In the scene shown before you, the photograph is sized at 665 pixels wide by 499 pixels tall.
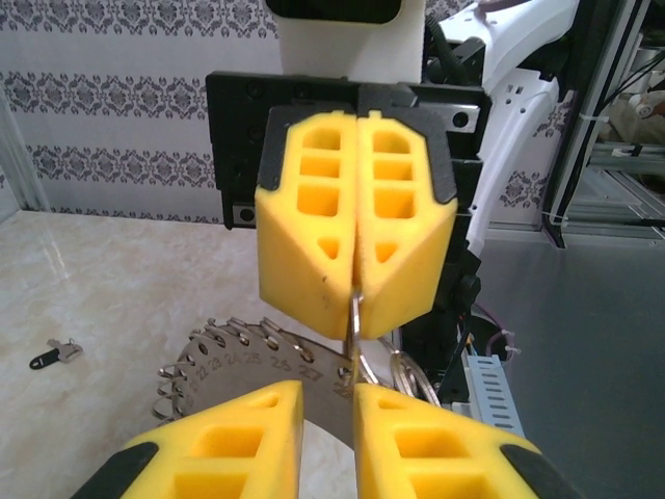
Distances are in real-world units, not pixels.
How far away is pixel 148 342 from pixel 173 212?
1.269 ft

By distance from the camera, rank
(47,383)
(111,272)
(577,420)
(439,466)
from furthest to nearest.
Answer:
1. (111,272)
2. (47,383)
3. (577,420)
4. (439,466)

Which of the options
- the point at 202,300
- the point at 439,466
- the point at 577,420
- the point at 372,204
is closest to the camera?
the point at 439,466

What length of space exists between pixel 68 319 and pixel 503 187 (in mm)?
561

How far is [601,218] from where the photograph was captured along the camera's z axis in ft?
2.517

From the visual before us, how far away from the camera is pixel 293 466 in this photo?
7.9 centimetres

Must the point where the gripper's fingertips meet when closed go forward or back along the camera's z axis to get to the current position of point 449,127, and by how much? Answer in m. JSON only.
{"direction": "forward", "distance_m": 0.057}

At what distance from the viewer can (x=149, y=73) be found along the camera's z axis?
685mm

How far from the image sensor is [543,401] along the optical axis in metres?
0.444

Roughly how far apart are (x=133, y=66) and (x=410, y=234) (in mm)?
746

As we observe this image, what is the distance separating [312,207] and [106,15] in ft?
2.413

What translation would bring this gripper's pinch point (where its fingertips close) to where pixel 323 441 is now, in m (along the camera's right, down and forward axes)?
(-0.003, 0.152, 0.309)

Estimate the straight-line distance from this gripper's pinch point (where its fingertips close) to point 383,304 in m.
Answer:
0.026

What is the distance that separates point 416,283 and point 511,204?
718 mm

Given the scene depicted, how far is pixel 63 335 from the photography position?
51.4cm

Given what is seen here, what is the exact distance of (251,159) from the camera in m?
0.150

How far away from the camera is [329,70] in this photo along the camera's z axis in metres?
0.143

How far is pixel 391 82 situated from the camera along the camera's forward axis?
145 millimetres

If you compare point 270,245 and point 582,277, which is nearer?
point 270,245

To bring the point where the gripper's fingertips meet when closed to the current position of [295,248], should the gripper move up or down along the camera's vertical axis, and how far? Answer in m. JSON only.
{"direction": "up", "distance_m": 0.035}

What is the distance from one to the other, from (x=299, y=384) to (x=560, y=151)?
2.407ft

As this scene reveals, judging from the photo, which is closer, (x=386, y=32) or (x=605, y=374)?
(x=386, y=32)

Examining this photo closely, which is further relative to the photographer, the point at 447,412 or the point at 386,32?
the point at 386,32

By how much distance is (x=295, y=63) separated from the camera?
14.2cm

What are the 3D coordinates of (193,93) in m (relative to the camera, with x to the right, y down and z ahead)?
(-0.225, -0.273, 0.695)

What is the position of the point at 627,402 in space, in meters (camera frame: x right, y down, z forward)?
(0.331, 0.164, 0.444)

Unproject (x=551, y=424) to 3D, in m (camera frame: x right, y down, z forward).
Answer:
(0.235, 0.178, 0.421)
